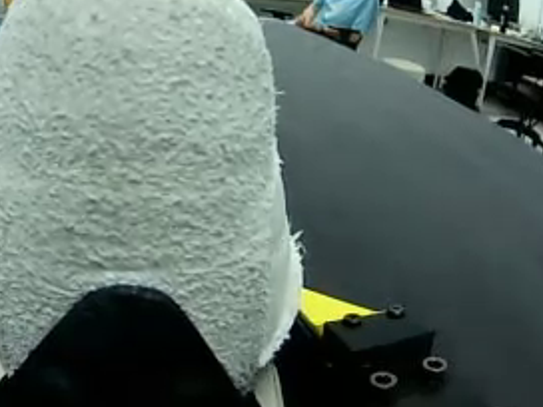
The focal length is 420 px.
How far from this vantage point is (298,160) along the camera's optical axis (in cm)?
29.4

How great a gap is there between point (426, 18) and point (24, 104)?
11.781ft

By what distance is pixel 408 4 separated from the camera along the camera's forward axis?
3.152 m

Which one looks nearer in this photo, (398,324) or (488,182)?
(398,324)

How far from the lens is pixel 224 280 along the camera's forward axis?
0.074 meters

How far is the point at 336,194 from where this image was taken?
0.850 ft

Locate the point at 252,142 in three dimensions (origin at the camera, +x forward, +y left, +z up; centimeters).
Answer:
(7.4, 0.3, 1.1)

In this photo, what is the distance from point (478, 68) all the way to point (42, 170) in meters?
4.412

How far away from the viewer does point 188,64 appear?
0.065m

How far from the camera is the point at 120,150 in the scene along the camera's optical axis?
2.51 inches

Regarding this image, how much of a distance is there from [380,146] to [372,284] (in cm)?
17.4

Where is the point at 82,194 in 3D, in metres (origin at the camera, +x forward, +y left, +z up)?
(0.063, 0.030, 0.001)

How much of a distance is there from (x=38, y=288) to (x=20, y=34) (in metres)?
0.045

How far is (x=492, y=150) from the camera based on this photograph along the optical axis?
1.237 feet

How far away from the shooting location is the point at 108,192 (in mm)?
65

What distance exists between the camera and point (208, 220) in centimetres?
7.1

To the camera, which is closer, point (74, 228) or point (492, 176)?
point (74, 228)

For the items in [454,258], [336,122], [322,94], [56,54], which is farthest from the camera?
[322,94]

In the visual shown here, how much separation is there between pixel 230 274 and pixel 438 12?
3.974 metres

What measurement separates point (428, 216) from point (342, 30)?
6.727 ft

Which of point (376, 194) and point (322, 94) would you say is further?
point (322, 94)

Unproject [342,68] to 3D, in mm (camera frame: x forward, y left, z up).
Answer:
(579, -108, 184)

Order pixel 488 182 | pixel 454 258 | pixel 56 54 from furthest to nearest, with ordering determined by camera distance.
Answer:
1. pixel 488 182
2. pixel 454 258
3. pixel 56 54
